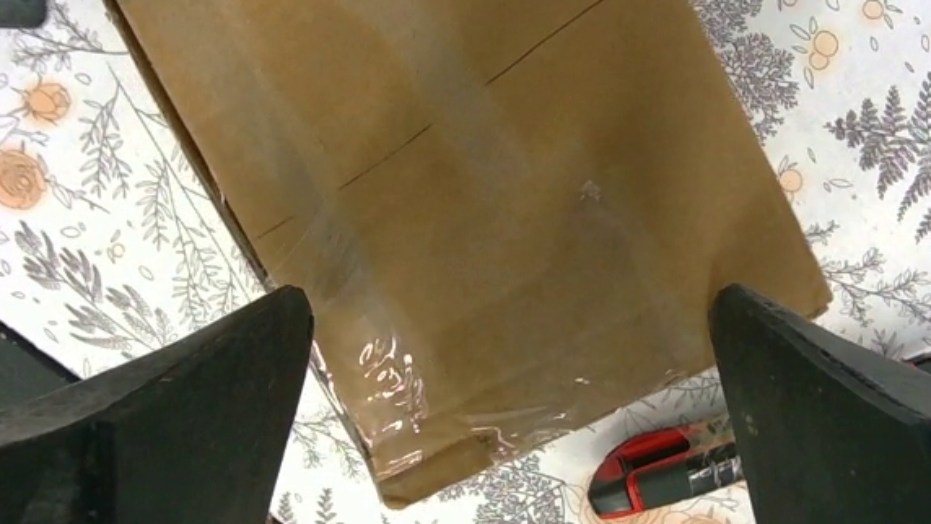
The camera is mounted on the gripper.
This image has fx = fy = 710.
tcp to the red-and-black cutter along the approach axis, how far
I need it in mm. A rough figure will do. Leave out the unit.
24

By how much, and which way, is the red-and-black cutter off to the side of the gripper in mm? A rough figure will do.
right: 67

